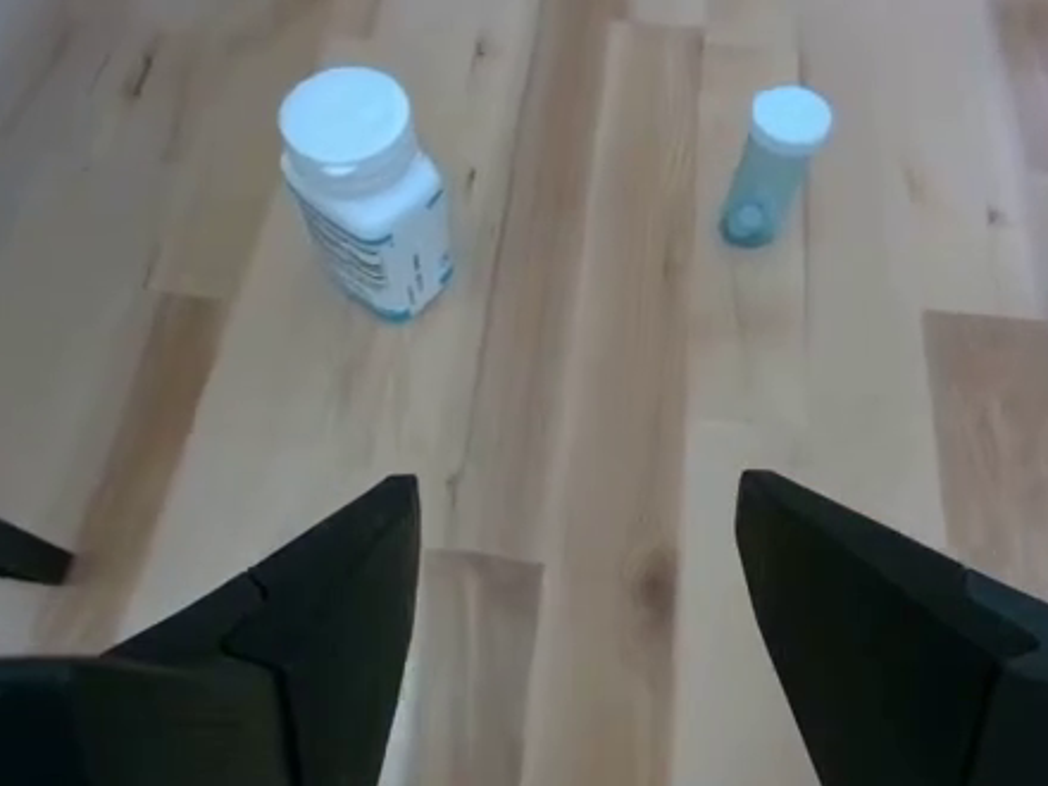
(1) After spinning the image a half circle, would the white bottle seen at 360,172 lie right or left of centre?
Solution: right
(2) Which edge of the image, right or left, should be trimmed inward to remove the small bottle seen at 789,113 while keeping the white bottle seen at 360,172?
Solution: right
